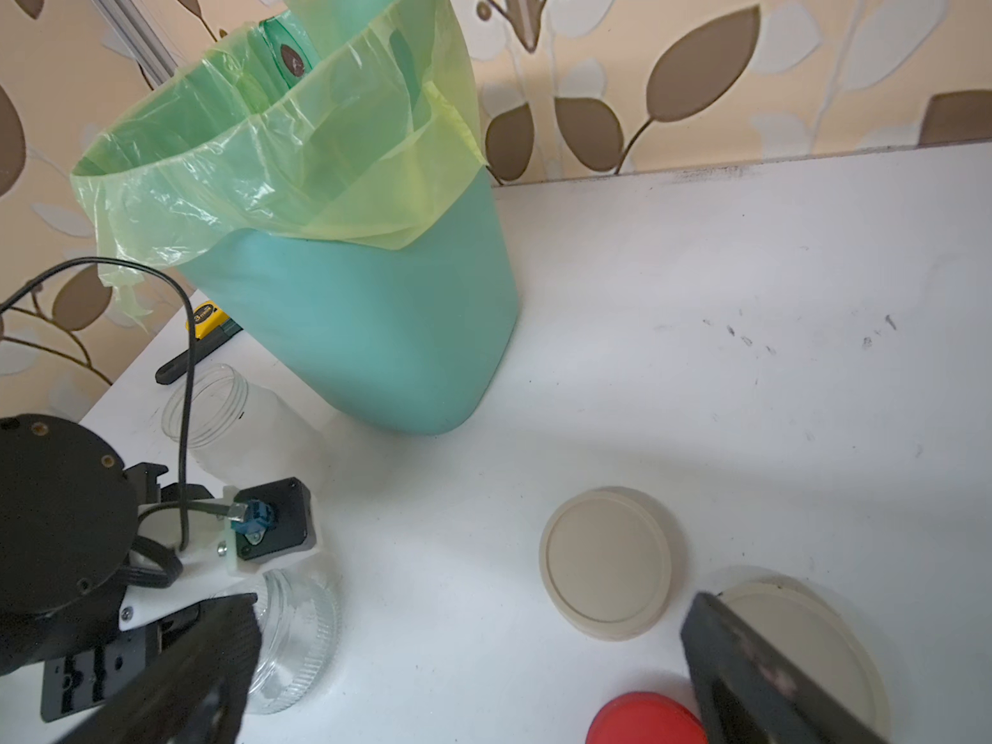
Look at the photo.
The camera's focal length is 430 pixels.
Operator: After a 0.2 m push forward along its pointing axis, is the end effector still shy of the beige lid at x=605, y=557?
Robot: No
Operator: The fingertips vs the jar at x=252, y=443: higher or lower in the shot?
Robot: Lower
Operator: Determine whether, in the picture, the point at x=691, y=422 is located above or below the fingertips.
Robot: Above
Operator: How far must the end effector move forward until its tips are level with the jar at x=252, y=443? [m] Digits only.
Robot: 0.21
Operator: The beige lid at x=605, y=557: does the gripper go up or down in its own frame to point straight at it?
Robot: down
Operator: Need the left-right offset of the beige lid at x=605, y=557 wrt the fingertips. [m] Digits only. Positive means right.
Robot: 0.09
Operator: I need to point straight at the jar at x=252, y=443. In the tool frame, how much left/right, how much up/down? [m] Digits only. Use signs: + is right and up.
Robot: (-0.17, -0.10)
